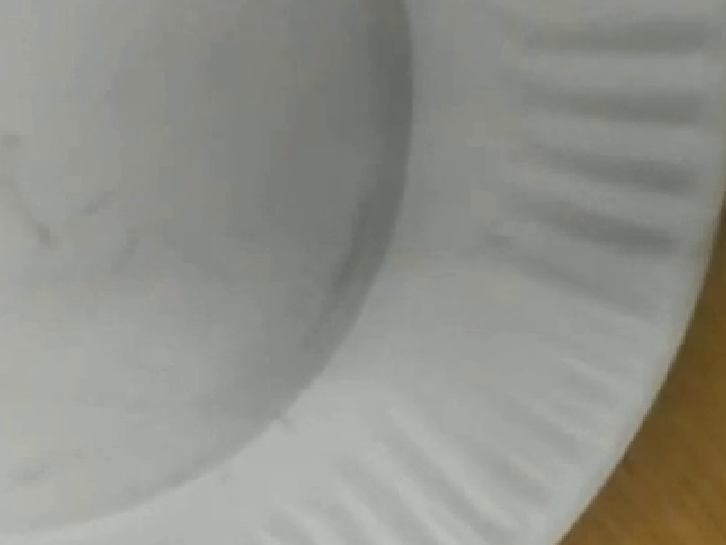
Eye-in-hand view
the white paper plate near x=599, y=134 observed depth: 0.175 metres
the spot at x=54, y=472 depth estimate: 0.204 metres
the spot at x=209, y=443 depth estimate: 0.202 metres
the spot at x=180, y=394 ↔ the white paper plate near x=599, y=134 distance: 0.073 metres
the spot at x=342, y=277 camera distance: 0.191 metres
3D distance between the spot at x=24, y=166 and the spot at x=342, y=277: 0.047 metres
the spot at x=180, y=394 camera range: 0.199 metres
